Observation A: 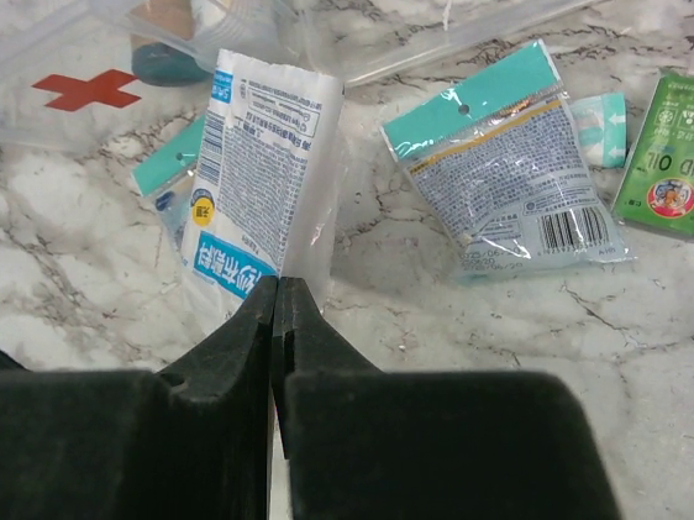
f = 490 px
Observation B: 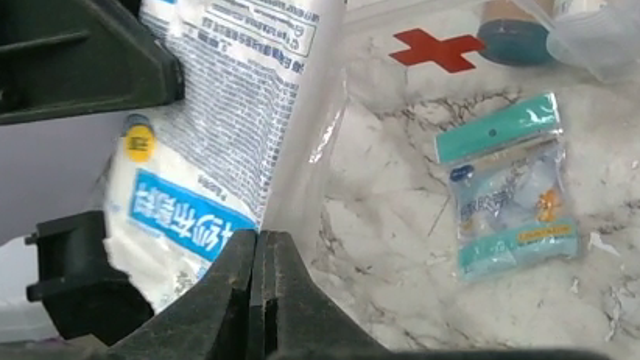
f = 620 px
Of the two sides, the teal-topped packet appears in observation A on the right.
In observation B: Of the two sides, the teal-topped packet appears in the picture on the right.
